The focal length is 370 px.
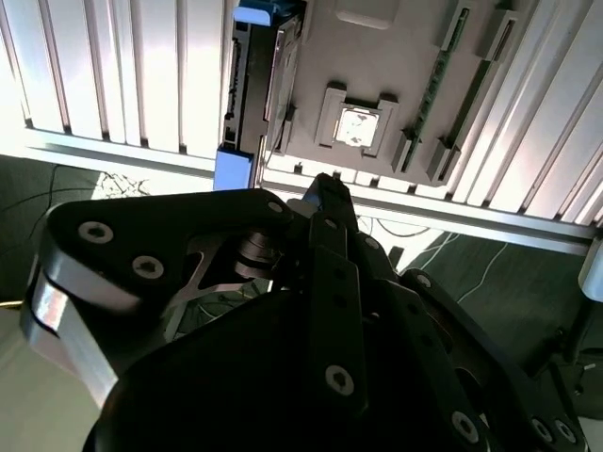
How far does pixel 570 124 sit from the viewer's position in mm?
338

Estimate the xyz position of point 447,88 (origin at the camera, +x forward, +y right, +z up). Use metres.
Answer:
(0.321, 0.127, 0.117)

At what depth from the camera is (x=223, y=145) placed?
208 millimetres

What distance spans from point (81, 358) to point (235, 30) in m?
0.158

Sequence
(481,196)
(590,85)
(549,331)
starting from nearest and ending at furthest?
(590,85)
(481,196)
(549,331)

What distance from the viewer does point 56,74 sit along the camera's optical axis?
348 millimetres

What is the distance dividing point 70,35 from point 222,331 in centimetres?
36.7

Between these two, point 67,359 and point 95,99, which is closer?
point 67,359

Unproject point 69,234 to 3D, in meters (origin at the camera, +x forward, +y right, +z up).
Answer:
(0.074, -0.046, -0.002)

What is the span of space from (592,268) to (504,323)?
1462 millimetres

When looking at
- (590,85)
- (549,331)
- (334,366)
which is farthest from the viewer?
(549,331)

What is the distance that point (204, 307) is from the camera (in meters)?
1.696

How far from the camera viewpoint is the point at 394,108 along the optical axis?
326 mm

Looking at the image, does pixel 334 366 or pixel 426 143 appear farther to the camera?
pixel 426 143

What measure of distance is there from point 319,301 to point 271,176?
1.041ft

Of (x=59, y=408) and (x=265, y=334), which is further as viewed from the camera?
(x=59, y=408)

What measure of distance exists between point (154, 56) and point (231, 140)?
189 millimetres

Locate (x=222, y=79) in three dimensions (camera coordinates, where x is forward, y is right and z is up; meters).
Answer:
(0.340, -0.071, 0.132)

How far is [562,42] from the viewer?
0.303m

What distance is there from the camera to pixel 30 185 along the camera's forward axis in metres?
1.389

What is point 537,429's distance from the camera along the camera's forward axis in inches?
3.06

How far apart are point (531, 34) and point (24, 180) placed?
1.629 metres

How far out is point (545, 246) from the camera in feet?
1.352
